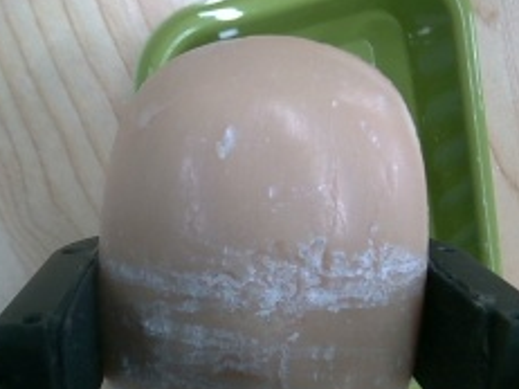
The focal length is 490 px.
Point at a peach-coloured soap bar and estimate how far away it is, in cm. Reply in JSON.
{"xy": [263, 214], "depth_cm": 7.0}
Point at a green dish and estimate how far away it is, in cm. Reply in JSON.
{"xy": [403, 25], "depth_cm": 14.5}
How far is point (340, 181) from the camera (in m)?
0.071
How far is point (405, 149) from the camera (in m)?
0.076
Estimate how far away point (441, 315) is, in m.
0.083
